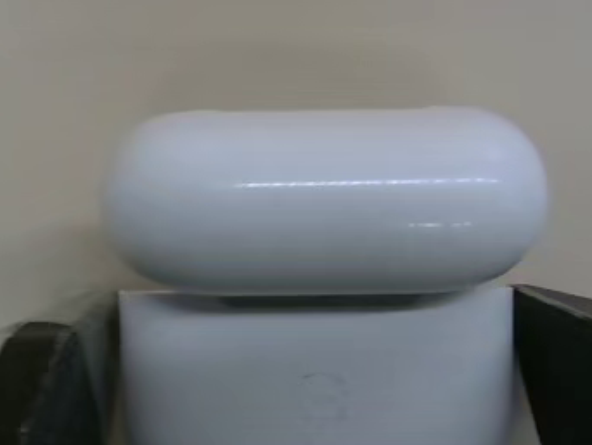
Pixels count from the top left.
What distance is there between the surface at (289,258) and the surface at (393,116)? (in mm) A rough figure will do. Format: JSON
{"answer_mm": 22}
From the camera's point of view, is the surface at (478,220) more than 140 mm away? Format: JSON
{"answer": false}
Along the viewing direction, how far away is the surface at (229,241)? (in mm) A rough figure will do. Format: JSON
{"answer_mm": 75}
